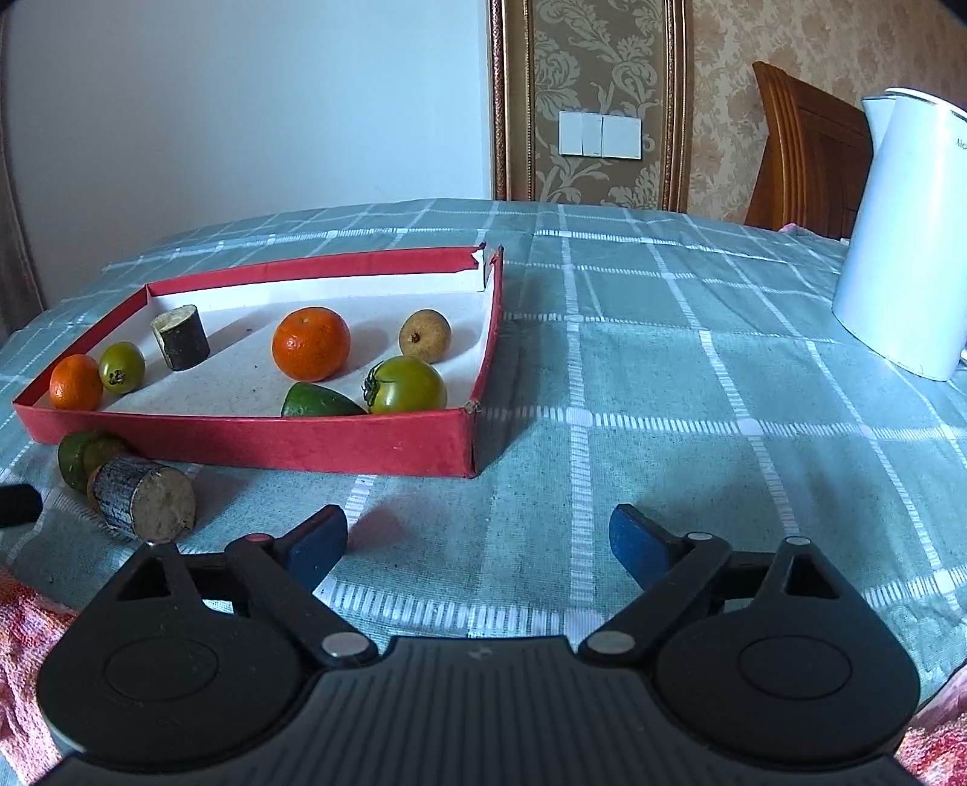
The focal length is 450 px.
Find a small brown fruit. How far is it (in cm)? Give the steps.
Pixel: (424, 336)
Endpoints: (401, 327), (450, 343)
Size in pixels = sqrt((450 - 401)^2 + (343 - 327)^2) = 52 px
Actual size ≈ 2.8 cm
Distance = focal length * actual size / size in pixels = 450 * 2.8 / 52 = 24.2 cm
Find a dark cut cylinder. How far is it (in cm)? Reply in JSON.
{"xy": [141, 496], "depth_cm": 13.4}
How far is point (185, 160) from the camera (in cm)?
71.8
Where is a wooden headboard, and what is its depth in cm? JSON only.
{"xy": [804, 144], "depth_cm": 70.2}
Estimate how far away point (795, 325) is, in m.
0.29
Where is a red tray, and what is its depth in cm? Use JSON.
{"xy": [301, 444], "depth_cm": 16.8}
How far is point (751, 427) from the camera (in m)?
0.20
